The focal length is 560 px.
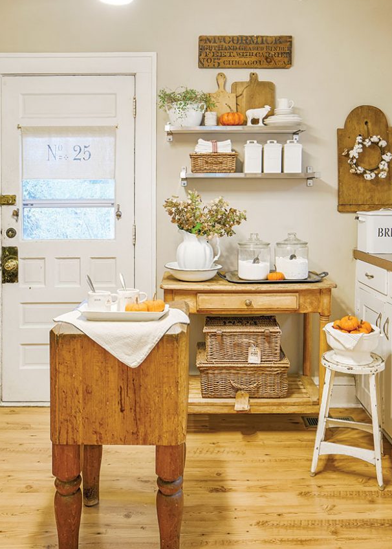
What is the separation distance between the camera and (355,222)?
3524 millimetres

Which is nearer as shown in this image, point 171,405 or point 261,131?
point 171,405

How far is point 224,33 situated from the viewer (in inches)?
134

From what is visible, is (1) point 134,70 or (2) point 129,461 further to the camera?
(1) point 134,70

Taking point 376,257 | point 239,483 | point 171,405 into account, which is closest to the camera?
point 171,405

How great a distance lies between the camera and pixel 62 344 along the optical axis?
1.81 meters

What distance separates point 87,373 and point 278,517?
106cm

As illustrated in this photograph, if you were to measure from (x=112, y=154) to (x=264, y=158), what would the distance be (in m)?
0.95

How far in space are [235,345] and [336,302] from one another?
0.88 meters

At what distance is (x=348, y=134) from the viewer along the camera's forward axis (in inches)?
136

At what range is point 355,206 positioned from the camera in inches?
137

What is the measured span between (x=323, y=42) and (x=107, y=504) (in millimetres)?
2880

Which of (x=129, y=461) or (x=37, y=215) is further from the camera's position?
(x=37, y=215)

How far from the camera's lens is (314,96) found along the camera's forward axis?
3452mm

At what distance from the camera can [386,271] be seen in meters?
2.91

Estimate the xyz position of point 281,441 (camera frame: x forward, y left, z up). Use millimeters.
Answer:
(3041, -465, -902)

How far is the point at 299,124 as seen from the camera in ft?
10.9

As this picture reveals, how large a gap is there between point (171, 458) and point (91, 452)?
59 cm

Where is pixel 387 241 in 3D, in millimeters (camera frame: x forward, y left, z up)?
(3200, -1100, 188)

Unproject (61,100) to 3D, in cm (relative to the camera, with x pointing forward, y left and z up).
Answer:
(343, 84, 108)

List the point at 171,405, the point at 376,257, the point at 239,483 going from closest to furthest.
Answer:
the point at 171,405, the point at 239,483, the point at 376,257

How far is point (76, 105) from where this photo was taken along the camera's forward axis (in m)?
3.43

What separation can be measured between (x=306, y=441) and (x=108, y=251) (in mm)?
1628
